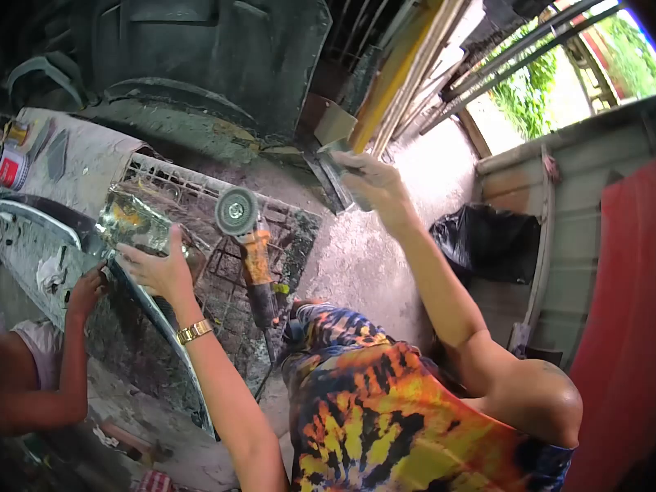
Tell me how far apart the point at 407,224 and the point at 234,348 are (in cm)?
46.1

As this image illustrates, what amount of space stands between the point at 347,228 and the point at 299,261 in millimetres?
972

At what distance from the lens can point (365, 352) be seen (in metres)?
0.359

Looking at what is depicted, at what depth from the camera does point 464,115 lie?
1722 mm

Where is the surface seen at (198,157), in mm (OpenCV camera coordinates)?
(-782, -541, 1309)

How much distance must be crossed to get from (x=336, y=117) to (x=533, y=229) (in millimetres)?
1250

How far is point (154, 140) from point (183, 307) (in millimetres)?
1519

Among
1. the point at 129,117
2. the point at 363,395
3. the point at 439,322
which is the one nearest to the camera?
the point at 363,395

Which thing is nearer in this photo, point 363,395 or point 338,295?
point 363,395

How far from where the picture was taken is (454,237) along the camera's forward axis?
5.088 feet

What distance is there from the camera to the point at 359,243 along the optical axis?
149.5 cm

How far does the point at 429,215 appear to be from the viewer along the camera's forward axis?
1.649 m

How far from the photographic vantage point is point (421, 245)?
1.072ft

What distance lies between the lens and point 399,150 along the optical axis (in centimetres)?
160.8

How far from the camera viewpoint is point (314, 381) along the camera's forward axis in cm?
38.6

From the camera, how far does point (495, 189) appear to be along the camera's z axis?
1.620 meters

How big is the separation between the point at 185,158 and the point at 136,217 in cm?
119.1

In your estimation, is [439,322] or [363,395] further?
[439,322]

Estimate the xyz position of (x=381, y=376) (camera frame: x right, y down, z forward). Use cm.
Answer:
(6.7, 16.2, 27.9)

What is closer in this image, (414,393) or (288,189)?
(414,393)

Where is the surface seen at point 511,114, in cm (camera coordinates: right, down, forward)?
(191.7, -138.0, 182.2)

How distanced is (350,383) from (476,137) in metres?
2.133

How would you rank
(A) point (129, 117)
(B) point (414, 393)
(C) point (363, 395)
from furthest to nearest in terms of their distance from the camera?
1. (A) point (129, 117)
2. (C) point (363, 395)
3. (B) point (414, 393)
